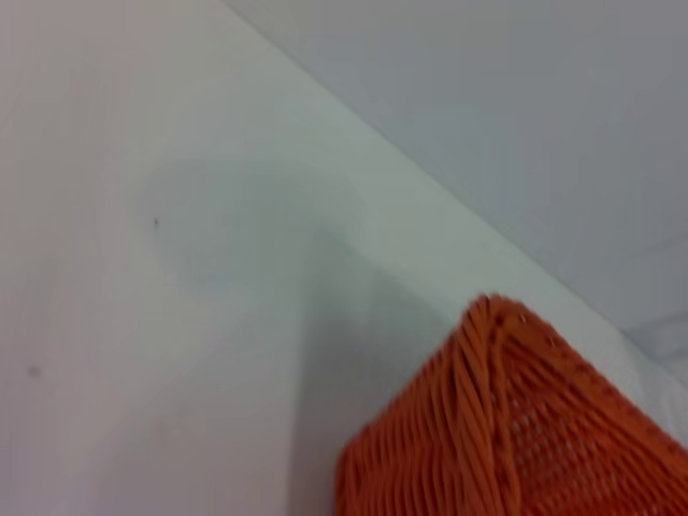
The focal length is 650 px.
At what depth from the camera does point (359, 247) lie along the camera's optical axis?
0.359 m

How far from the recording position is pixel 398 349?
346 mm

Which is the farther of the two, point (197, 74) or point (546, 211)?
point (546, 211)

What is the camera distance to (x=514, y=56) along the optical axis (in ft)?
1.206

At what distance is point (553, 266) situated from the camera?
0.489 meters

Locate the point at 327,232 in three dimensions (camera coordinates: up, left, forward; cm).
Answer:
(1.5, 0.5, 34.5)

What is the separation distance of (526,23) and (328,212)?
145 millimetres

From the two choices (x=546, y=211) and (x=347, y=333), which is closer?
(x=347, y=333)

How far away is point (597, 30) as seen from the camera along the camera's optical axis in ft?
1.143

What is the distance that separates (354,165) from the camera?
39.1cm

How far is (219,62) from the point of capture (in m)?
0.342

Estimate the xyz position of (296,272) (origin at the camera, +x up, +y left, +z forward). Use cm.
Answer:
(-0.6, 2.0, 31.7)

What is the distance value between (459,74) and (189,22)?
0.503ft

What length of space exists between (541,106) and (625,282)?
170mm

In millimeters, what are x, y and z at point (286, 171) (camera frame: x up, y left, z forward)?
(47, 26, 343)

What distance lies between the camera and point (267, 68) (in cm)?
37.0

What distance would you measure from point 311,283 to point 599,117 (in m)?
0.206

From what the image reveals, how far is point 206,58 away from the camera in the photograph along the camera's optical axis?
33.6cm

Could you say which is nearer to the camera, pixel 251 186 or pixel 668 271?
pixel 251 186

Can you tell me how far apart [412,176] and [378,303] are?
116 mm

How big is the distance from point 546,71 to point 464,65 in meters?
0.046
